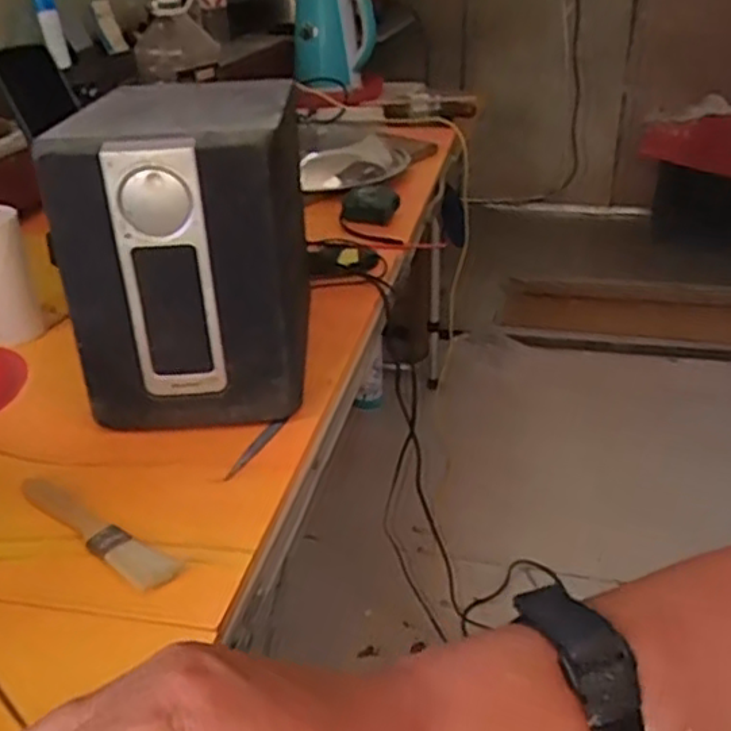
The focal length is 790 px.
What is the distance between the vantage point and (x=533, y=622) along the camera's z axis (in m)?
0.290

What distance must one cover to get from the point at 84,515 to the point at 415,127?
1073 millimetres

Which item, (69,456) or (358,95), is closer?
(69,456)

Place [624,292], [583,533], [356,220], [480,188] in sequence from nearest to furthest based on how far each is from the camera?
[356,220], [583,533], [624,292], [480,188]

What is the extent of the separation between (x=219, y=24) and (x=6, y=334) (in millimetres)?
1322

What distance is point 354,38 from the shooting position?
1885mm

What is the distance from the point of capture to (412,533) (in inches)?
50.64

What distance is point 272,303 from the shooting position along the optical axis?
569 millimetres

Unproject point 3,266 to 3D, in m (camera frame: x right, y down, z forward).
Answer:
(-0.336, -0.092, 0.733)

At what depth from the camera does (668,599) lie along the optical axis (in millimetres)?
301

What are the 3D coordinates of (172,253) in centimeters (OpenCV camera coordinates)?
(-13.3, -7.7, 54.4)

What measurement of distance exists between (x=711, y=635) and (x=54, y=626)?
0.336 metres

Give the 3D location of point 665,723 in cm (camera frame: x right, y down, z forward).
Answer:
(10.2, 12.2, 27.4)

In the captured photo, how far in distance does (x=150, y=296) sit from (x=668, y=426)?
1.351 m

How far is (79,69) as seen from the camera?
138.5 centimetres

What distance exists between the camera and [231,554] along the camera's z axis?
0.480 meters

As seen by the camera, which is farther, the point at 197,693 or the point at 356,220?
the point at 356,220

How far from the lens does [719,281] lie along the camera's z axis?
1901mm

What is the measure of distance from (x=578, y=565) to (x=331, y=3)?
133.2 centimetres

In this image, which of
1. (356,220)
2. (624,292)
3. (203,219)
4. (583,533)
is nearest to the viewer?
(203,219)

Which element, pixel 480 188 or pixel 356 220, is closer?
pixel 356 220

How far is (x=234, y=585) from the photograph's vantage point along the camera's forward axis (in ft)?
1.519

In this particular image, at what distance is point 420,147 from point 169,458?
878 millimetres
